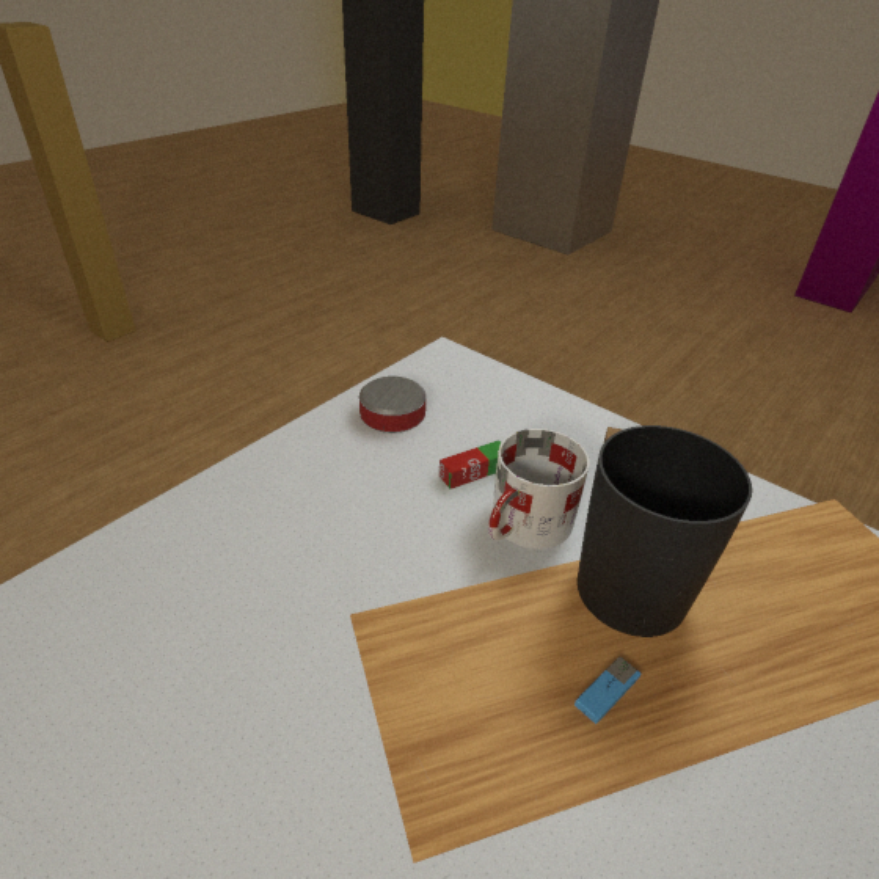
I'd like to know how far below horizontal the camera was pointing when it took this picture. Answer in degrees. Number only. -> 38
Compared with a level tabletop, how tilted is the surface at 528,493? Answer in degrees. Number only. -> 90
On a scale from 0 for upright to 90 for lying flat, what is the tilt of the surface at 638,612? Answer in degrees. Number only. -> 4
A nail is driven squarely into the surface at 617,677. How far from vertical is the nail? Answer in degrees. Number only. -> 0
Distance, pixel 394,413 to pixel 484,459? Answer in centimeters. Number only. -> 12.9
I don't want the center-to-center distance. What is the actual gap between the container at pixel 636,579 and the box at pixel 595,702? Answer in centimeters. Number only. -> 3.1
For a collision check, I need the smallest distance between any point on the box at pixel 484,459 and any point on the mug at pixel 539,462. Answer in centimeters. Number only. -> 3.5
